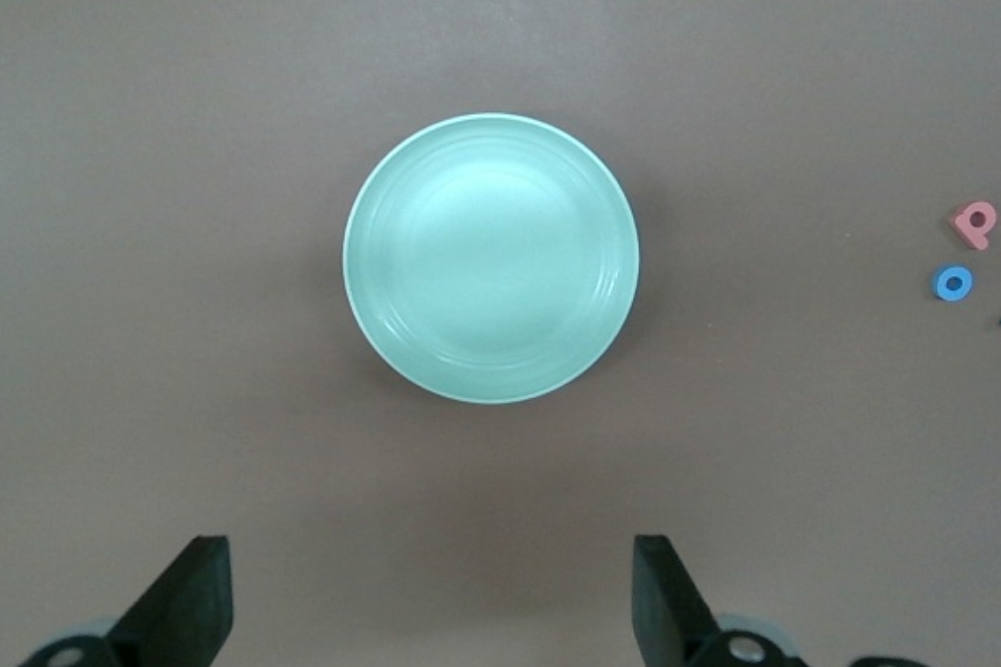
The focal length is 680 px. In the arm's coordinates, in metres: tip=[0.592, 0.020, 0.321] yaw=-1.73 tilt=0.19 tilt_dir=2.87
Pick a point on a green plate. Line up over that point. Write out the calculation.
Green plate: at (491, 259)
Spot straight below the gripper: (470, 255)
Gap right in the image ~ 0.015 m
Gap up in the image ~ -0.003 m
Image right, in the arm's axes = (cos(yaw), sin(yaw)) = (cos(-1.73), sin(-1.73)) = (-0.159, -0.987)
Image up, in the arm's axes = (-sin(yaw), cos(yaw)) = (0.987, -0.159)
Move = gap right * image right + gap up * image up = 0.015 * (-0.159, -0.987) + (-0.003) * (0.987, -0.159) = (-0.005, -0.014) m
Goal = tip + move = (0.592, 0.020) + (-0.005, -0.014) = (0.587, 0.006) m
Distance to move = sqrt((-0.005)**2 + (-0.014)**2) = 0.015 m
Lined up already (within 0.02 m)? 0.015 < 0.02, so yes
